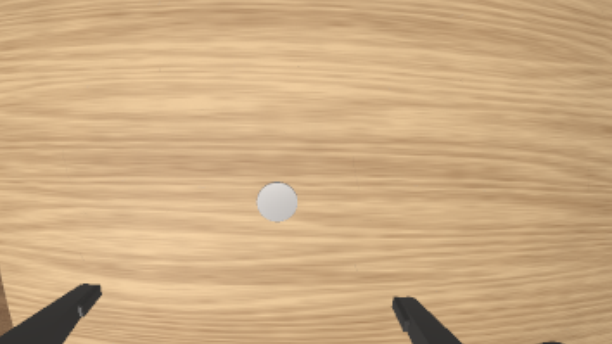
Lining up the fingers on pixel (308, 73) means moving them 3 cm right and 7 cm up.
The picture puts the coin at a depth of 23 cm.
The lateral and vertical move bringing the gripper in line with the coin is 1 cm right and 1 cm up.
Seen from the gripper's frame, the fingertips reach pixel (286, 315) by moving 2 cm right, 7 cm down and 10 cm forward.
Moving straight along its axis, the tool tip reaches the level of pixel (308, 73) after 10 cm.
